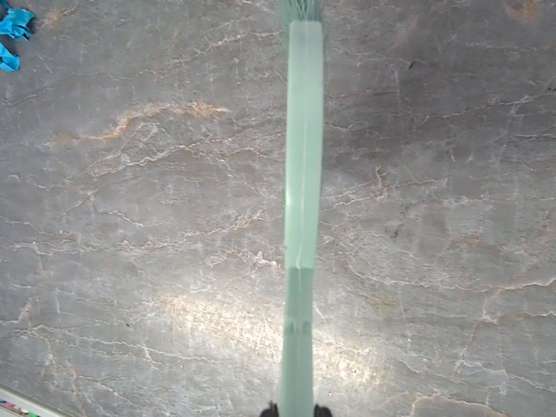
Estimate how far the point at (341, 3) lies from the point at (109, 309) in the physical scene.
312 mm
Estimate how far the point at (139, 214) lies from the point at (368, 107) in the physical scene.
211 mm
Estimate how far the point at (510, 100) lies from the point at (351, 11) in the physical scene.
127 mm
How far back from the lens is the point at (368, 107)?
262 mm
What depth does the camera see the point at (351, 11) at?
264 mm
Estimate how far from the lens the point at (492, 136) is.
240 mm
